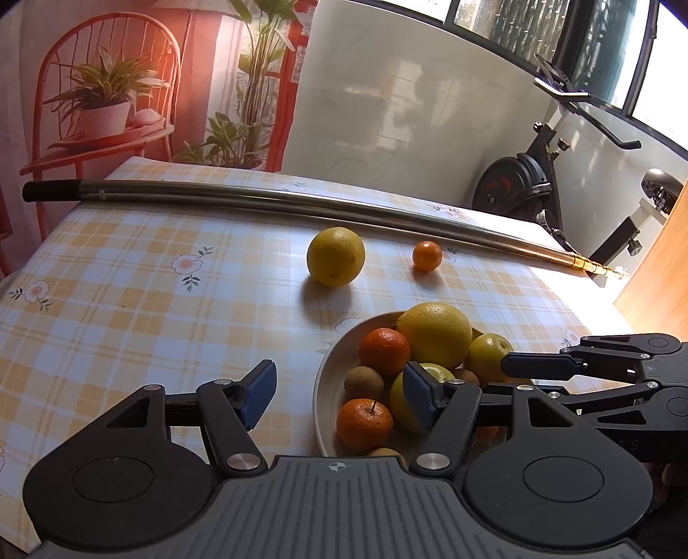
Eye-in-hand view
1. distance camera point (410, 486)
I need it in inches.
2.1
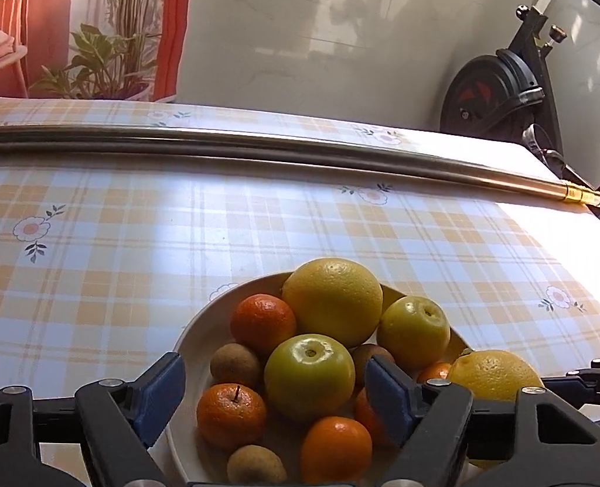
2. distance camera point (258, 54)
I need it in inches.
55.5
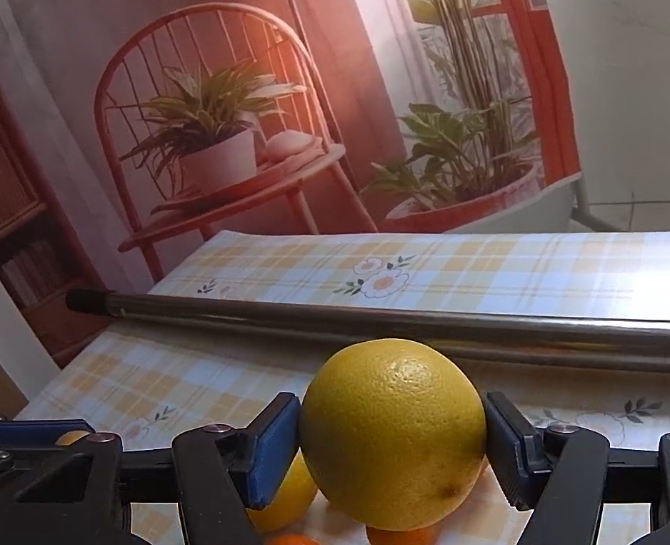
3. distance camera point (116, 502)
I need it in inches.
2.8
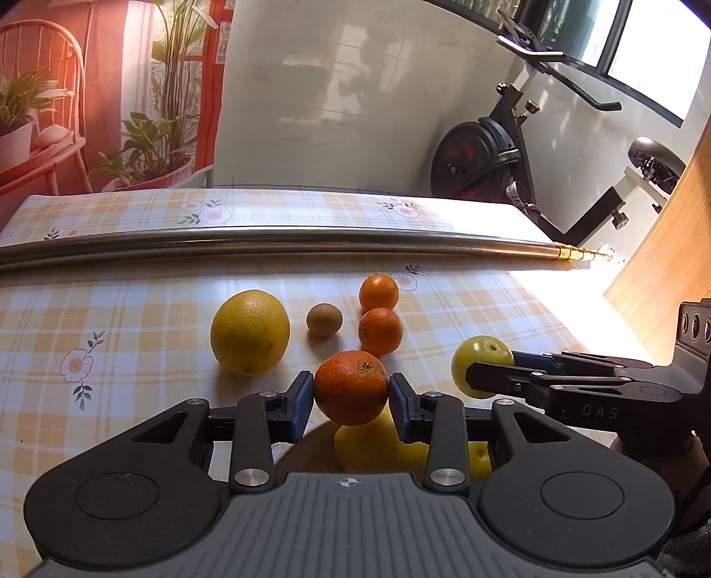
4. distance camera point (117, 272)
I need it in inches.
10.3
